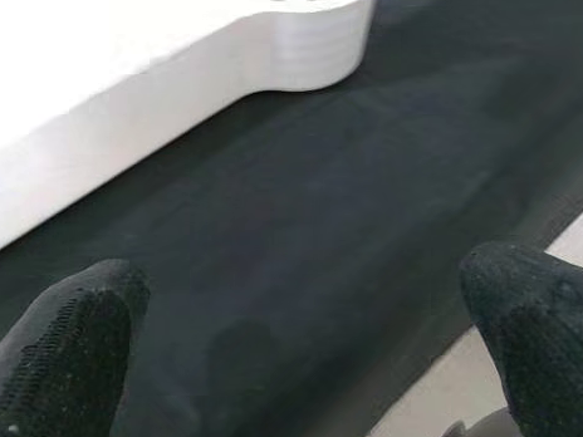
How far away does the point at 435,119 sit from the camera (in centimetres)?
22.1

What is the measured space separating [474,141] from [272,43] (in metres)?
0.09

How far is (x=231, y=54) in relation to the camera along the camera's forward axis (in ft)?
0.66

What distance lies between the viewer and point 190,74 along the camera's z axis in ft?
0.64

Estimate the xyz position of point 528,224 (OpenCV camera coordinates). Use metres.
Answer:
(0.099, 0.002, 0.216)

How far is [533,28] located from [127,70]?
0.20 meters

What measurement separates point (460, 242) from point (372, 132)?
2.30 inches

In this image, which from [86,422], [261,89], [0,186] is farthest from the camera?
[261,89]

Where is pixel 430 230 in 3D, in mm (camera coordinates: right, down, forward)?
(52, 5, 194)

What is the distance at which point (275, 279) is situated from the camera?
0.590ft

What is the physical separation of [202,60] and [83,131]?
0.172 feet

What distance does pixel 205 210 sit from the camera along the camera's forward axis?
19.2cm

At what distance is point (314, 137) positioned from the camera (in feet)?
0.70

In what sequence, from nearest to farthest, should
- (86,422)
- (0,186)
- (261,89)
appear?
1. (86,422)
2. (0,186)
3. (261,89)

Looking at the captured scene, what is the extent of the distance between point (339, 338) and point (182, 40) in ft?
0.40

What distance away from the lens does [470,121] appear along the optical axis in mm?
221

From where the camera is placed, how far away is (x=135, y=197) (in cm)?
19.5

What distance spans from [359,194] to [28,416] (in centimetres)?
15.5

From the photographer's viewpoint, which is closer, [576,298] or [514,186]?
[576,298]

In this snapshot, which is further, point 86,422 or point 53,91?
point 53,91

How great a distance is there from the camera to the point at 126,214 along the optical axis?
0.19m

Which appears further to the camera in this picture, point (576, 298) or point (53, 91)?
point (53, 91)

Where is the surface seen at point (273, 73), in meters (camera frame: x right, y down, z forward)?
(-0.008, -0.063, 0.221)
